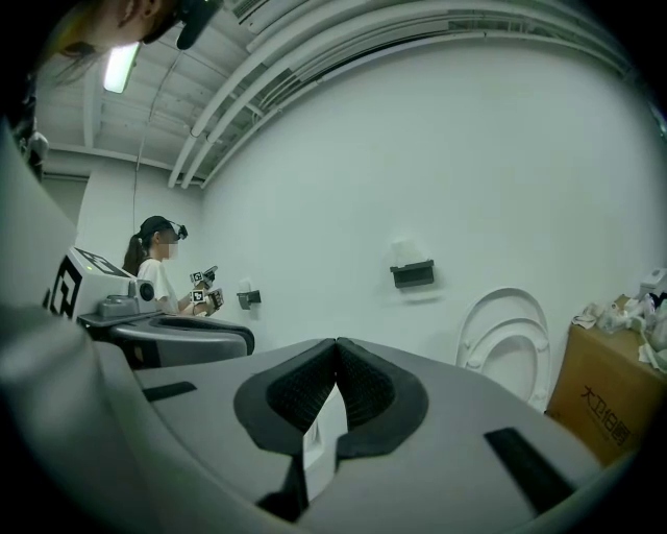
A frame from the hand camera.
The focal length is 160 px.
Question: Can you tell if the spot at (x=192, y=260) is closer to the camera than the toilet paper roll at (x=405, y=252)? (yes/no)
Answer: no

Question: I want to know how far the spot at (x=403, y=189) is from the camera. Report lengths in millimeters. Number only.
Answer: 630

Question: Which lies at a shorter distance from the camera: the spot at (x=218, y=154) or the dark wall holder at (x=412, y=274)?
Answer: dark wall holder at (x=412, y=274)

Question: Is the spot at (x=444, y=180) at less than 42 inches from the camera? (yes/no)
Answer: yes

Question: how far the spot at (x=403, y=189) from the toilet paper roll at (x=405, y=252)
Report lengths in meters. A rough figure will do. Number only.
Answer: 0.29

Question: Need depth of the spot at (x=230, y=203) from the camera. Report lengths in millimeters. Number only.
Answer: 1272

